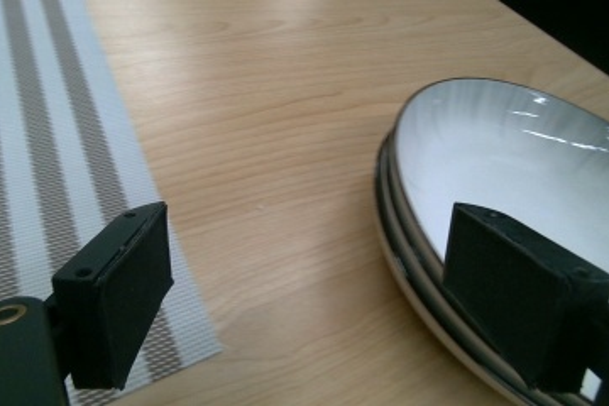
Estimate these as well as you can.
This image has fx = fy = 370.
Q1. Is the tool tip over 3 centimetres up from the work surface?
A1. Yep

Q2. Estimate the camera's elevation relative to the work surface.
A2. 14.4 centimetres

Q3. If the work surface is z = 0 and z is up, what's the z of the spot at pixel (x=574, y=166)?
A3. 3.0 centimetres

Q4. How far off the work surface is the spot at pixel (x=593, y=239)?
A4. 2.0 centimetres

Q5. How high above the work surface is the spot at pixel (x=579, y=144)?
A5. 3.8 centimetres

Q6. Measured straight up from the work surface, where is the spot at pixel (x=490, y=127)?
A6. 3.2 centimetres

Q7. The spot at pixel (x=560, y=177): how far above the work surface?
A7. 2.5 centimetres

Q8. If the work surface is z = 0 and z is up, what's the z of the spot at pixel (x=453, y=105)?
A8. 4.1 centimetres

